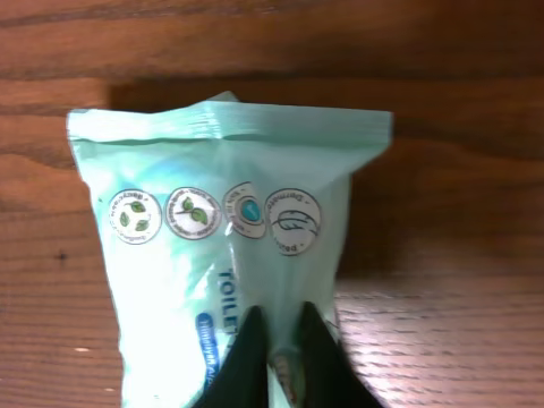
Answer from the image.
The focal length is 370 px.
end effector tip to the half-hidden mint packet distance - 4.4 cm
